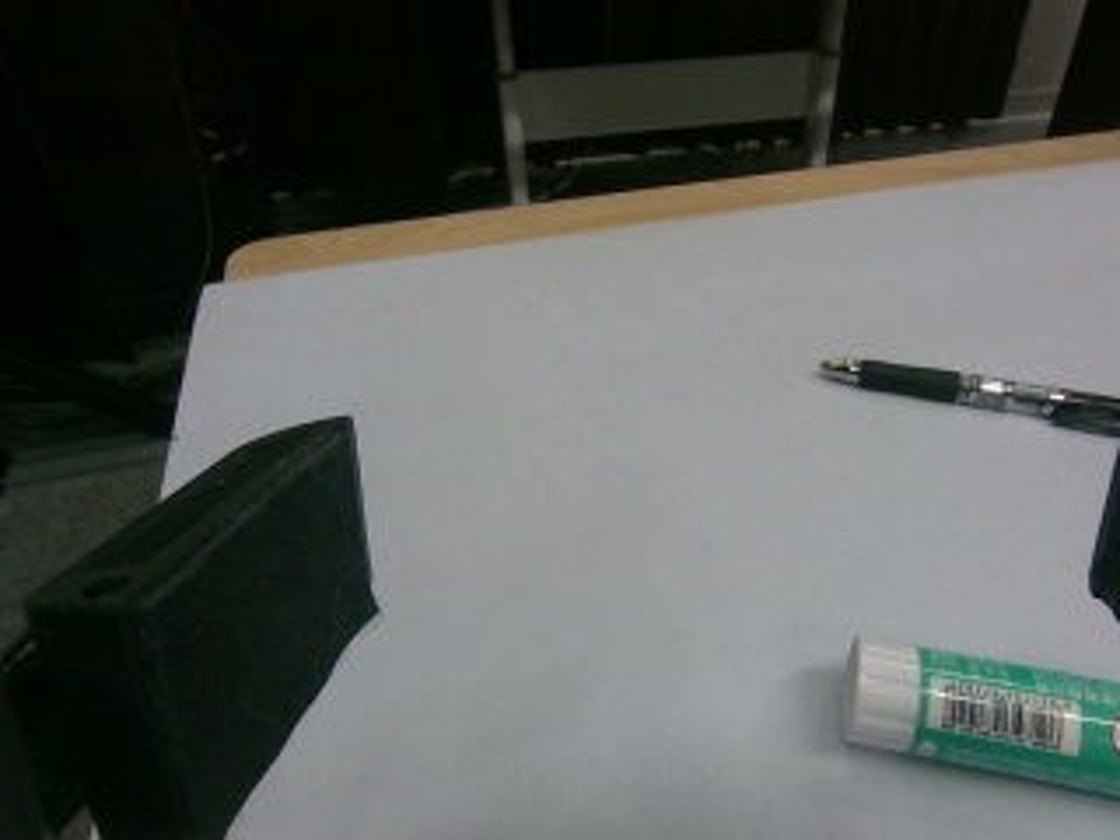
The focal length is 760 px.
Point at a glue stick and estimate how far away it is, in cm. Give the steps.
Position in the image: (1114, 740)
Opposite edges: (1058, 781), (1080, 675)
Size in the image = √((1080 − 1058)² + (781 − 675)²) = 108 px
Real size ≈ 2.4 cm
Distance = focal length × real size / size in the image = 760 × 2.4 / 108 = 16.9 cm
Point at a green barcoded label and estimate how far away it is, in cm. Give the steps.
Position in the image: (1041, 726)
Opposite edges: (1041, 778), (1061, 672)
Size in the image = √((1061 − 1041)² + (778 − 672)²) = 108 px
Real size ≈ 2.4 cm
Distance = focal length × real size / size in the image = 760 × 2.4 / 108 = 16.9 cm
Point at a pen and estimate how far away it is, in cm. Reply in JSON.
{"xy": [1093, 411], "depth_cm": 28.7}
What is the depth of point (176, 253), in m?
1.281
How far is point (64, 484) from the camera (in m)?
1.155
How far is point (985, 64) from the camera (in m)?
2.458
